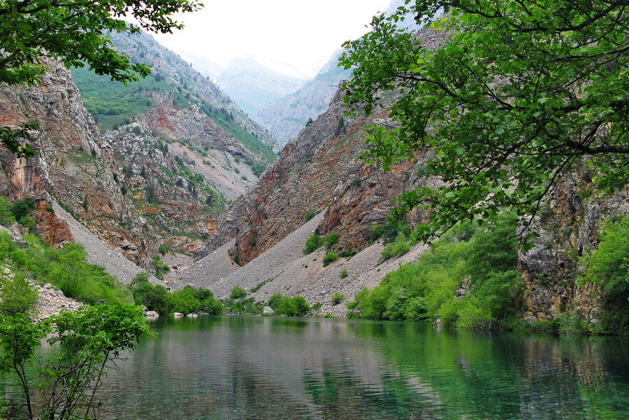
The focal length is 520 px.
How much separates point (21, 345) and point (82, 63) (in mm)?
5498

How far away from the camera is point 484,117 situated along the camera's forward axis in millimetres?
9555

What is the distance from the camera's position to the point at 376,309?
79.1 metres

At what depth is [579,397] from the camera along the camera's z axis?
1591 cm

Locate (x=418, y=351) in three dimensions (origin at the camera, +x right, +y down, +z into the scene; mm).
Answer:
(5938, 8044, 29719)

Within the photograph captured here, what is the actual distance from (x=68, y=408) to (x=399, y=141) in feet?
29.5

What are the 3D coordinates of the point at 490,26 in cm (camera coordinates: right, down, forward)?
(326, -339, 966)

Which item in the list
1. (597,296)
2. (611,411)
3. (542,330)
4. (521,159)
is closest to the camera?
(521,159)

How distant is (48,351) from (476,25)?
25.2m

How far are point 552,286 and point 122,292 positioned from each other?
2153 inches

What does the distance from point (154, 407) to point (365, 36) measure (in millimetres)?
11467

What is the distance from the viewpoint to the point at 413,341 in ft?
119

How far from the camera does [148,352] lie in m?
28.5

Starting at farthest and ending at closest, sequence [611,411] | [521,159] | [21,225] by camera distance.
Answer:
[21,225] > [611,411] > [521,159]

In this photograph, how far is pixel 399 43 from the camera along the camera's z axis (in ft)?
36.0

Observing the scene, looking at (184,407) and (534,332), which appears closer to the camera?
(184,407)

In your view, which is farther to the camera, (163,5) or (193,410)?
(193,410)

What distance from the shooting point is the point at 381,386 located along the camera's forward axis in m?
18.5

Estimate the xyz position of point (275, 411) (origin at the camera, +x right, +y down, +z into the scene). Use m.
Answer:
(-1.11, 5.64, 14.63)

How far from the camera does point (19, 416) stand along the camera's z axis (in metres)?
13.0

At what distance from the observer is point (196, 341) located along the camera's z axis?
36.2 metres

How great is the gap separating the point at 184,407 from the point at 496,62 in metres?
12.2
